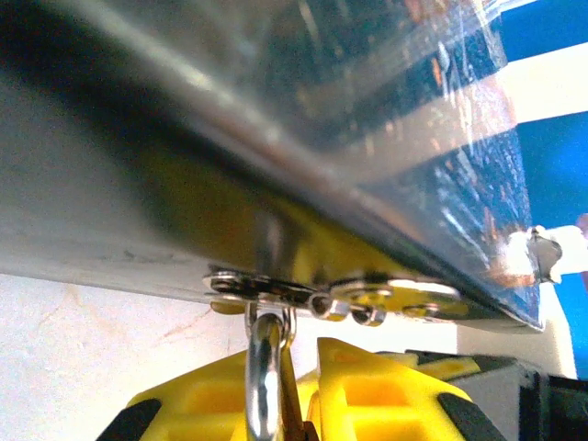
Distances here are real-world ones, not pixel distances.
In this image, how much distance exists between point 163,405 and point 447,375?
10.1 centimetres

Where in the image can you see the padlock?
[265, 368]

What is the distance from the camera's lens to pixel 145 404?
61 millimetres

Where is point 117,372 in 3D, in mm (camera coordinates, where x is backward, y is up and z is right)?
(-112, -48, -56)

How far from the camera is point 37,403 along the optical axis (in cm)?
9.2

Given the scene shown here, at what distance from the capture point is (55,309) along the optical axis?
0.321ft

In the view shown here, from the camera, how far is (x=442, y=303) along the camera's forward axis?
0.078 m

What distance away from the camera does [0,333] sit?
0.284 ft

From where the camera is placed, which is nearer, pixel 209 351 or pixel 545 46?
pixel 209 351

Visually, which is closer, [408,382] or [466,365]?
[408,382]

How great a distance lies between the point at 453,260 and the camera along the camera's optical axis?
0.066 m

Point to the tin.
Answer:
(367, 110)

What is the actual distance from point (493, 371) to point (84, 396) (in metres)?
0.127

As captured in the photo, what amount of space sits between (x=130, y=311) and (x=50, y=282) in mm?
27

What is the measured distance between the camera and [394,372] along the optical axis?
7.0 centimetres

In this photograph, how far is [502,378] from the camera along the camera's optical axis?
119 millimetres

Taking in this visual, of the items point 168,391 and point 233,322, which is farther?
point 233,322

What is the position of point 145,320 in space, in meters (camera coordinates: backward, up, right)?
(-0.122, -0.035, -0.051)

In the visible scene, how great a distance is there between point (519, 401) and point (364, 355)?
86 mm
